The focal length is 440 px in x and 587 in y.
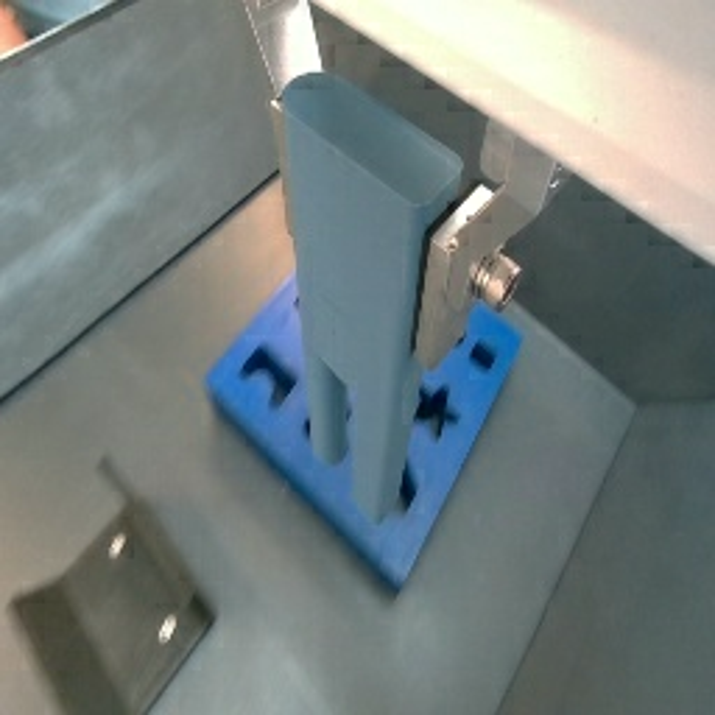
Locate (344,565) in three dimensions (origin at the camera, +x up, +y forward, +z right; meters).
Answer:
(-0.143, 0.398, -0.004)

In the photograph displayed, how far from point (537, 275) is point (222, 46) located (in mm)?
451

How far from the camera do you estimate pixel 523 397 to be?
1.553 feet

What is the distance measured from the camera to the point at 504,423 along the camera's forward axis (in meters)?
0.461

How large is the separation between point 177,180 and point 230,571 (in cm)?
35.7

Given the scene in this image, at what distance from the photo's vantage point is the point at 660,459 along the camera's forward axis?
41.0 cm

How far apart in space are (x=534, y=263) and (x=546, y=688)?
0.322m

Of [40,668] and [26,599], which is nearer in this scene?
[40,668]

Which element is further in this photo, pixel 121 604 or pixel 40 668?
pixel 121 604

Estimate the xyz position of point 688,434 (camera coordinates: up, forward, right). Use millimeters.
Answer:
(-55, 408, 321)

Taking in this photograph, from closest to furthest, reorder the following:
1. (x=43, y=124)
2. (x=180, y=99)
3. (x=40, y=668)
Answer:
1. (x=40, y=668)
2. (x=43, y=124)
3. (x=180, y=99)

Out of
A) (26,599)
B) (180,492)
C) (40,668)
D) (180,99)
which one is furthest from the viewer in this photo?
(180,99)

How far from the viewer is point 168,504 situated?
0.416m

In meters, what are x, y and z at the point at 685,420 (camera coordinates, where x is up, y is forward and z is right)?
(-0.046, 0.421, 0.329)

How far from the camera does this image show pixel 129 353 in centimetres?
48.3

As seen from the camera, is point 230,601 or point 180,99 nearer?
point 230,601

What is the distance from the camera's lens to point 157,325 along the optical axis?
499 millimetres

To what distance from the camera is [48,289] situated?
469mm

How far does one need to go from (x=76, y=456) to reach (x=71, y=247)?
0.578 feet

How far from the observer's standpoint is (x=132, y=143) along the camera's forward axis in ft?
1.667

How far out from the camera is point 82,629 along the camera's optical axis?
0.361m

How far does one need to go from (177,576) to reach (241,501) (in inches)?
3.80

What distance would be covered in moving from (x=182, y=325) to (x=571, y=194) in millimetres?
435
